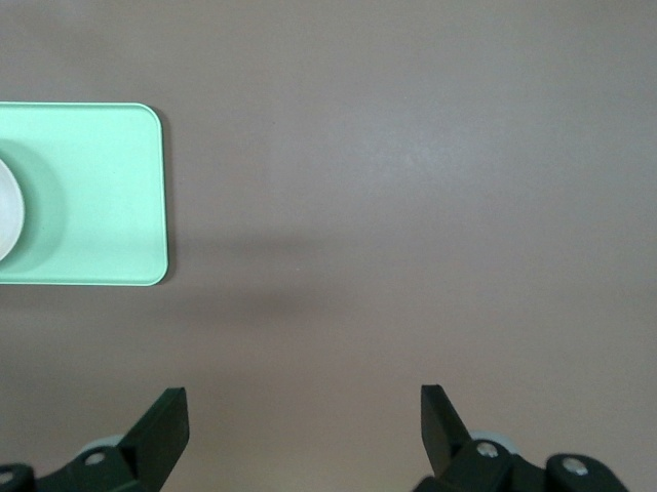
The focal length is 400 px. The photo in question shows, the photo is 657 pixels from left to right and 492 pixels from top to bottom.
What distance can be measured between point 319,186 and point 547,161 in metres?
0.329

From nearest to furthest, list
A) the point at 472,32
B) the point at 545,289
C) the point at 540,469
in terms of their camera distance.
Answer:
the point at 540,469, the point at 472,32, the point at 545,289

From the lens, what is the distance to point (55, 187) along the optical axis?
1.913ft

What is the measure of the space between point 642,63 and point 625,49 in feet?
0.097

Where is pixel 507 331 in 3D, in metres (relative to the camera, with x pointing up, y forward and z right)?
(-0.129, 0.604, 0.270)

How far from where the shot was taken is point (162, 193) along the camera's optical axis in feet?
1.910

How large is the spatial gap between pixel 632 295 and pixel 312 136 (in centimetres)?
53.4

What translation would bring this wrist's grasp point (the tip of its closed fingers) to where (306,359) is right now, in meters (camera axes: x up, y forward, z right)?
(-0.114, 0.454, -0.028)

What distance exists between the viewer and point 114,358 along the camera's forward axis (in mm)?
625

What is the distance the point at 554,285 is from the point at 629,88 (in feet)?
0.963

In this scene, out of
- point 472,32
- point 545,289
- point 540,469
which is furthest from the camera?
point 545,289

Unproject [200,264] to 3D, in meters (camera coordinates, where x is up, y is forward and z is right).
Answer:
(-0.026, 0.600, -0.197)

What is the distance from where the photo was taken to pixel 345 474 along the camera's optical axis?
2.119 ft

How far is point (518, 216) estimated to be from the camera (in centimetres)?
57.9

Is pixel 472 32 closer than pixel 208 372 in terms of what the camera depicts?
Yes

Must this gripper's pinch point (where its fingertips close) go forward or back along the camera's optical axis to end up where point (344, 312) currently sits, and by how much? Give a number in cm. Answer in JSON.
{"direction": "forward", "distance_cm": 44.2}

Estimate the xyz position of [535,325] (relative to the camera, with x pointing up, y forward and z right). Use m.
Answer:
(-0.119, 0.602, 0.311)

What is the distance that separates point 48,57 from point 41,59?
0.42 inches

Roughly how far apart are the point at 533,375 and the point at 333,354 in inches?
12.34

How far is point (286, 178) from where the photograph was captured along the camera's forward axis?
1.898ft

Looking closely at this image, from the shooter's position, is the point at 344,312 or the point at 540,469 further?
the point at 344,312

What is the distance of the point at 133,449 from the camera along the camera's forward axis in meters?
0.113

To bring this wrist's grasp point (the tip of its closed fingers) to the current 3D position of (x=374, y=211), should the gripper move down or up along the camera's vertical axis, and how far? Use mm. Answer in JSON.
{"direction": "up", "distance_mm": 112}

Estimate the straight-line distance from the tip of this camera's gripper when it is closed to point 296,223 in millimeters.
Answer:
437

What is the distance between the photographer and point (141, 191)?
583 mm

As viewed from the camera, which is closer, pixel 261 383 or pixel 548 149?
pixel 548 149

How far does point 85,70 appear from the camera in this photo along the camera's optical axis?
56.1 centimetres
